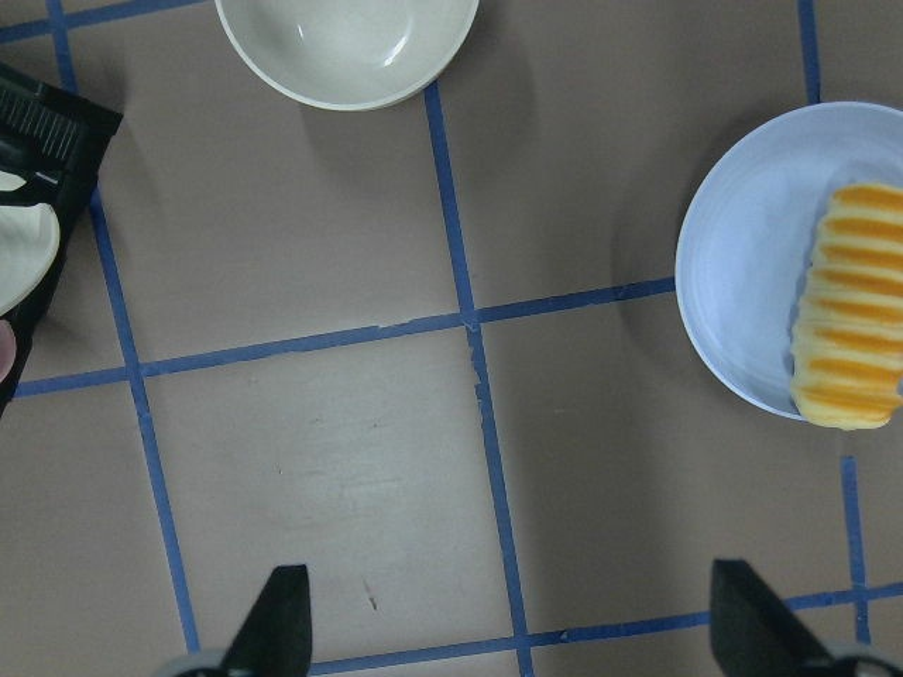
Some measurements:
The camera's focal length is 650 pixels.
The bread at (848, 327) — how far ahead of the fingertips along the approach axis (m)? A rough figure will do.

0.24 metres along the approach axis.

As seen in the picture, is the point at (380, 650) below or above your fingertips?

In the picture, the point at (380, 650) is below the fingertips.

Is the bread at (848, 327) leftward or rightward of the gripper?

right

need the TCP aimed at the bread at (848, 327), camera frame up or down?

Needs to go up.

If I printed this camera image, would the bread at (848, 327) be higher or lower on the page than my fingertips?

In the camera image, the bread at (848, 327) appears higher than the fingertips.

